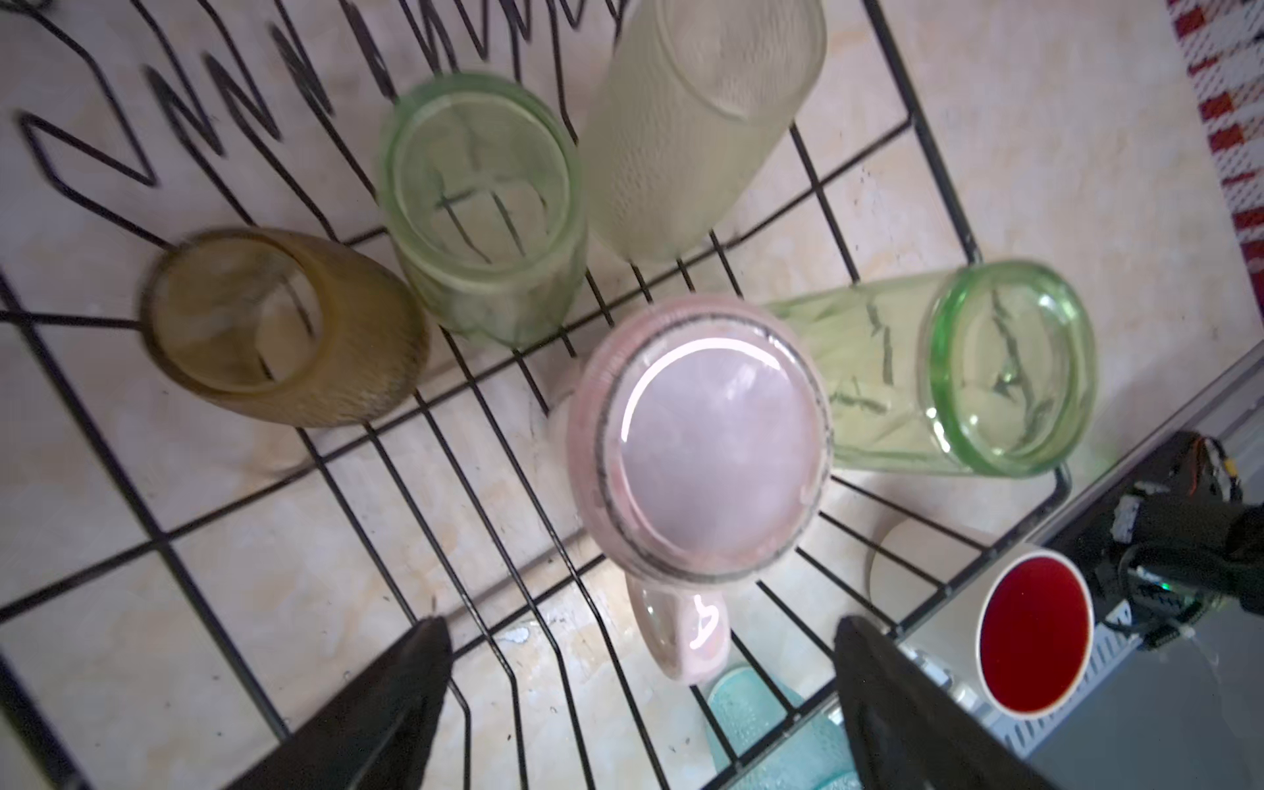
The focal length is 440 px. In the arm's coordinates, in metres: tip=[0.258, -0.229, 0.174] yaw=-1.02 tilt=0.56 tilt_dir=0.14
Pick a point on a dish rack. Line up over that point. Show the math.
Dish rack: at (195, 130)
Where the gripper would land: (565, 500)
Gap right in the picture ≈ -0.175 m
Gap up in the picture ≈ 0.171 m
Picture right, in the arm's axes = (cos(yaw), sin(yaw)) = (cos(-1.02), sin(-1.02)) = (0.523, -0.852)
Picture up, in the arm's axes = (-sin(yaw), cos(yaw)) = (0.852, 0.523)
Move = gap right × picture right + gap up × picture up = -0.175 × (0.523, -0.852) + 0.171 × (0.852, 0.523) = (0.054, 0.239) m
Target = tip + move = (0.258, -0.229) + (0.054, 0.239) = (0.312, 0.010) m
Length of the move = √(0.054² + 0.239²) = 0.245 m
Already lined up (within 0.02 m)? 0.245 ≥ 0.02, so no
